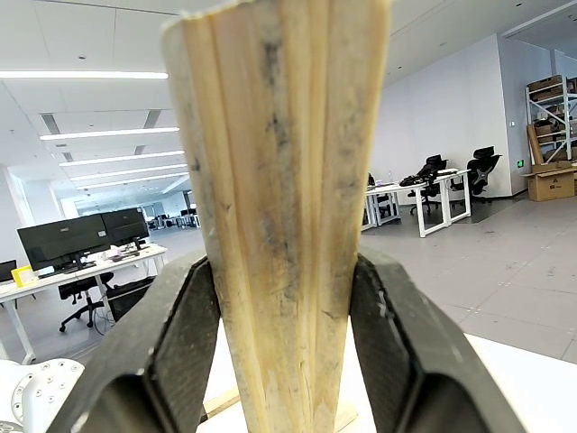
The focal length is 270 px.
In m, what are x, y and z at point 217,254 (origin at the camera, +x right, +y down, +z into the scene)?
(-0.018, 0.006, 0.075)

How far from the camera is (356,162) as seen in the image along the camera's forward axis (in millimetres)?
65

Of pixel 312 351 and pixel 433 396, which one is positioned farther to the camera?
pixel 312 351

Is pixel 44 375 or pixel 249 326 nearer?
pixel 249 326

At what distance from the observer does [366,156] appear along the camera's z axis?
0.065 meters

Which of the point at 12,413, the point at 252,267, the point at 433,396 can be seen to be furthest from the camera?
the point at 12,413

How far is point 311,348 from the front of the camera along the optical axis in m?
0.092

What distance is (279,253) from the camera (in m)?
0.074

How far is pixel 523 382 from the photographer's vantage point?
342 millimetres

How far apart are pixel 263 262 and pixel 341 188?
0.093ft

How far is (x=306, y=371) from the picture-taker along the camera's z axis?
9.6cm

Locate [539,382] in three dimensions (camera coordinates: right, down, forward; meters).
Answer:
(0.318, 0.185, 0.336)

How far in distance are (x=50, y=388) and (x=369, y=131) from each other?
1.098 feet

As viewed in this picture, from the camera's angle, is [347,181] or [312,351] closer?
[347,181]

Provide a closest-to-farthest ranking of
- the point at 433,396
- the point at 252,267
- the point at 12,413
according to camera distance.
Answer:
the point at 433,396 → the point at 252,267 → the point at 12,413

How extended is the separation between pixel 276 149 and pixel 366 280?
41 millimetres

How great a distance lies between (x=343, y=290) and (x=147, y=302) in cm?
5.2

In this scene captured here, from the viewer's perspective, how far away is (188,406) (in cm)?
6.6

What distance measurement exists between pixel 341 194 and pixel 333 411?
93 millimetres

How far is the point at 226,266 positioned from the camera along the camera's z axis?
0.076 metres

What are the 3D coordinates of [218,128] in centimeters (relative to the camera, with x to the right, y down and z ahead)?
(-1.5, -2.4, 6.2)

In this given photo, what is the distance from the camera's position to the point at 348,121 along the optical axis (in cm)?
6.2
